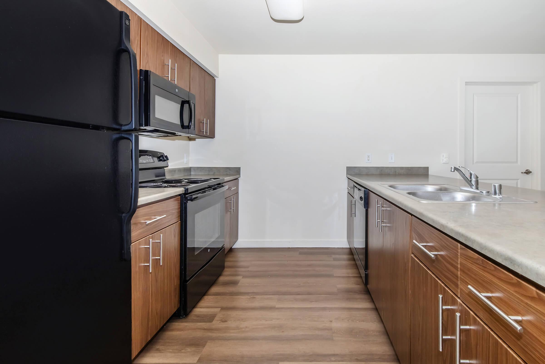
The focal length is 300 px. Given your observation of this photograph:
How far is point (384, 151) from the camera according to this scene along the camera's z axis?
355 centimetres

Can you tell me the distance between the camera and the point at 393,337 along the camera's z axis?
1554mm

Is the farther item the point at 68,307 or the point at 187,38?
the point at 187,38

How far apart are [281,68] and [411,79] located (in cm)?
151

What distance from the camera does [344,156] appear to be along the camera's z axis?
358 centimetres

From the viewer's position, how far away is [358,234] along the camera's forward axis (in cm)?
264

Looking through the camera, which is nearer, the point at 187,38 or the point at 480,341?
the point at 480,341

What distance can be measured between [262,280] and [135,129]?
1.90m

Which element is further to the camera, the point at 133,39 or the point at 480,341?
the point at 133,39

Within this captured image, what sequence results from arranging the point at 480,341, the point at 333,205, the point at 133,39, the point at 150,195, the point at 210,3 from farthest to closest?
the point at 333,205
the point at 210,3
the point at 133,39
the point at 150,195
the point at 480,341

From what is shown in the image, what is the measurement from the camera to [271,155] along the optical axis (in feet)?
11.8

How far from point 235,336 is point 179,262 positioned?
1.83 ft

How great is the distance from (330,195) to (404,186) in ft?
4.52

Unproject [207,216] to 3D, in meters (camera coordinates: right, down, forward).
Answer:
(-0.50, 0.26, 2.30)

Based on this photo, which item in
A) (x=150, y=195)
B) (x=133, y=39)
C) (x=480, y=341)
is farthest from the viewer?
(x=133, y=39)

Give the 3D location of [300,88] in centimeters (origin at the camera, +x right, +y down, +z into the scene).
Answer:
(33, -110, 356)

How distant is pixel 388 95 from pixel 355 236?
1.75 m

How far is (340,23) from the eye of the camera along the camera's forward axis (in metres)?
2.75

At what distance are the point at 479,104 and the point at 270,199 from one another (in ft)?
8.83

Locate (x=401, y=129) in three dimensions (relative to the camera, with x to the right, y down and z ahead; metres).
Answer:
(1.51, -0.61, 3.54)

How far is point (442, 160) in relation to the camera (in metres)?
3.50

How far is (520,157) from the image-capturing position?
3516 millimetres

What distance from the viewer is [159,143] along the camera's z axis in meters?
2.79
